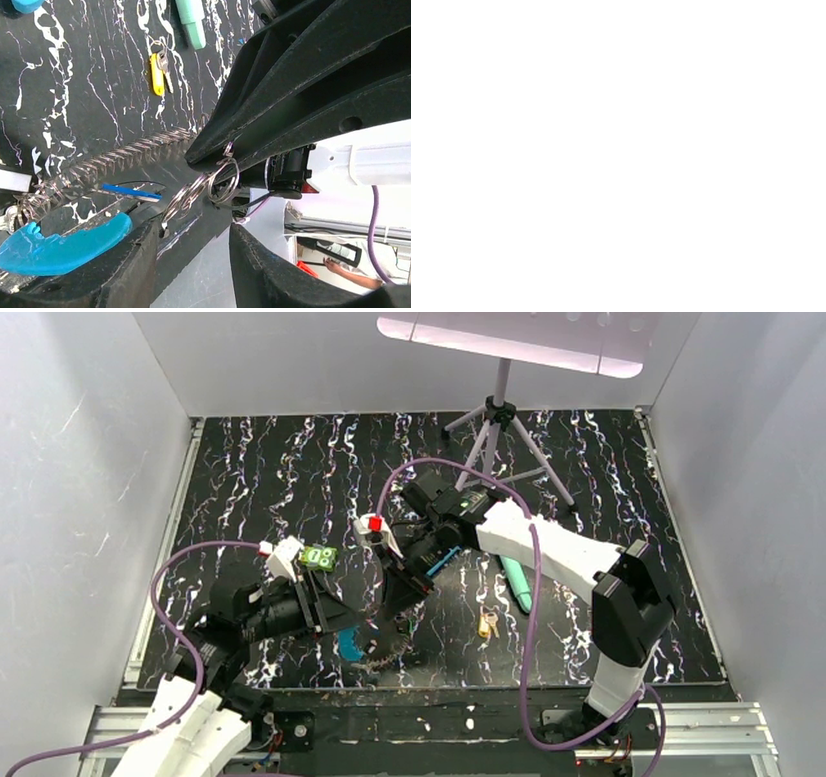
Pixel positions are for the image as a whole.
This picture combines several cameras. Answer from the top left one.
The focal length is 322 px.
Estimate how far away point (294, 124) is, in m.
0.151
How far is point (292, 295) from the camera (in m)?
0.066
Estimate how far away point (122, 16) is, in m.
0.342
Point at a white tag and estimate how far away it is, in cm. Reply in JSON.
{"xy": [6, 182], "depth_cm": 25.0}
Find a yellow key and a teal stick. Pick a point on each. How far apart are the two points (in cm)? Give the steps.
Yellow key: at (157, 73), depth ≈ 39.0 cm
Teal stick: at (189, 19), depth ≈ 40.9 cm
Gap in the image plane ≈ 8.7 cm
Depth gap = 40.9 − 39.0 = 1.9 cm
Straight-line distance = √(gap in the image plane² + depth gap²) = √(8.7² + 1.9²) = 8.9 cm
